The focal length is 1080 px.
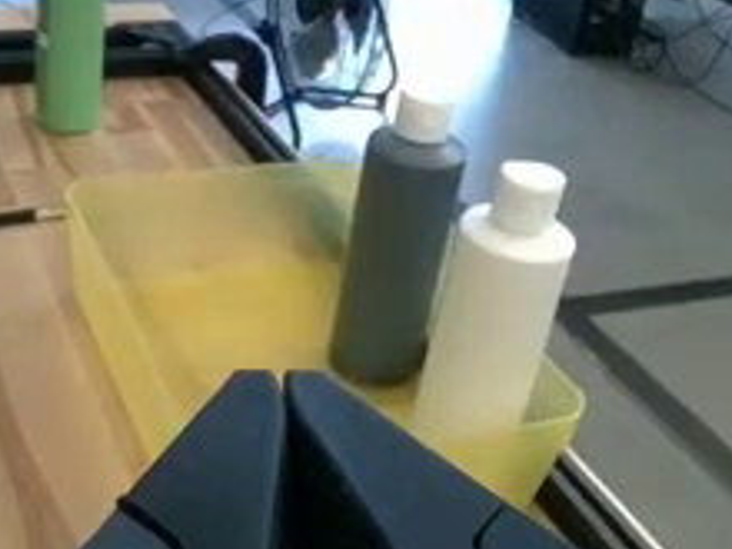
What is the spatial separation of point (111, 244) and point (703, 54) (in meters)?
3.392

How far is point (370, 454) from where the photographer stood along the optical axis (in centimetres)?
8.5

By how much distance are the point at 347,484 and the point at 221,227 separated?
58.1cm

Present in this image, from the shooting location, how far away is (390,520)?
0.243 ft

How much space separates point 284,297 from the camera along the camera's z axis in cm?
65.7

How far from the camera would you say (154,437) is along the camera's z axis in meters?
0.499

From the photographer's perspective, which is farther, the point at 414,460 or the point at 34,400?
the point at 34,400

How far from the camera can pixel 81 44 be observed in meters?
0.760

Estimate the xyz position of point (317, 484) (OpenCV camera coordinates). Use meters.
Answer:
(-0.004, 0.016, 0.086)

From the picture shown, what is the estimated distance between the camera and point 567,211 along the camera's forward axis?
8.868 feet

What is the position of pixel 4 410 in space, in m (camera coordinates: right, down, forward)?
(-0.180, 0.068, 0.521)

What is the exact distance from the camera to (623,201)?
9.199 ft

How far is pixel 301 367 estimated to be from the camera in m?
0.602

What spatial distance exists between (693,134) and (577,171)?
0.503 metres

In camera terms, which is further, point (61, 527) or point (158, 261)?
point (158, 261)

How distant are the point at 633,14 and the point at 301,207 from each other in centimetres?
323.4

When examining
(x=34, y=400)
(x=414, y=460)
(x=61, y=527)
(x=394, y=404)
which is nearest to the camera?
(x=414, y=460)

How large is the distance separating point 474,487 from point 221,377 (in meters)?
0.510

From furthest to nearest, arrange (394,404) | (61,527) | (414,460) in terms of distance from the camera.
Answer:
(394,404) > (61,527) > (414,460)

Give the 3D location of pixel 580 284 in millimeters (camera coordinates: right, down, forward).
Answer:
(446, 19, 2417)

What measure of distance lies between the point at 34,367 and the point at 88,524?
4.58 inches

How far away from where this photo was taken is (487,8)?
3992 mm

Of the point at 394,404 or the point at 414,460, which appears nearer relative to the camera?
the point at 414,460
